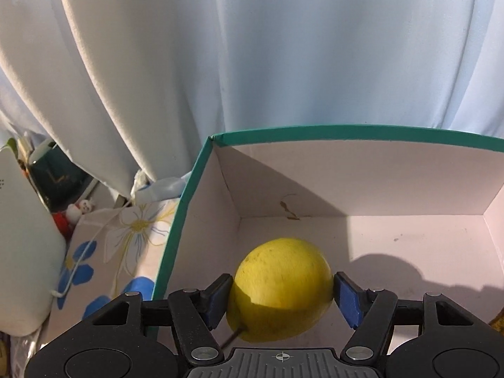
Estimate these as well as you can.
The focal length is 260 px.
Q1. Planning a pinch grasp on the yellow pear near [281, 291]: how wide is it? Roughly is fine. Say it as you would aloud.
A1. Five centimetres

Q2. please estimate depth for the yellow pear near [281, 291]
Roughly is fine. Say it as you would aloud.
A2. Eleven centimetres

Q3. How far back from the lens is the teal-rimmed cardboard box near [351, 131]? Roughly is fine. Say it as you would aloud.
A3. Eighteen centimetres

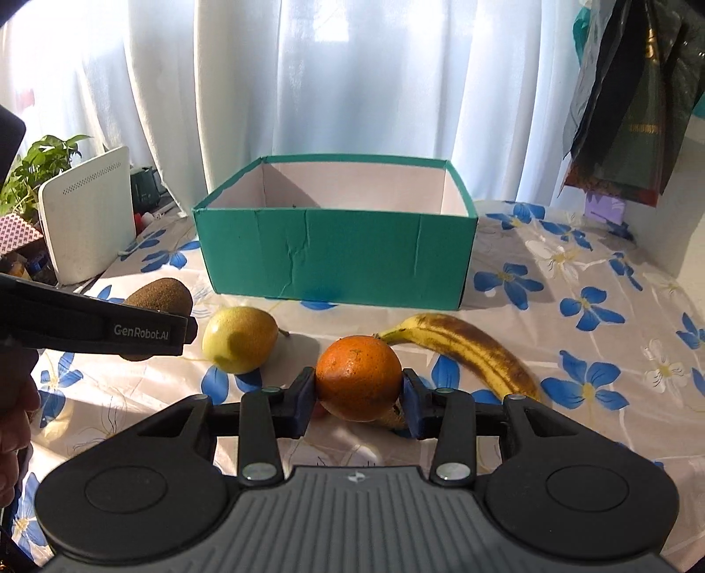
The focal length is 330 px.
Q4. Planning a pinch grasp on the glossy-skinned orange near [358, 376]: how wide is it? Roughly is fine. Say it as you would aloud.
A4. Three centimetres

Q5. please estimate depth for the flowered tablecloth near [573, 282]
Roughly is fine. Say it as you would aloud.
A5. Thirty-nine centimetres

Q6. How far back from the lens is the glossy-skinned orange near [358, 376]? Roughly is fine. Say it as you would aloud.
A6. Twelve centimetres

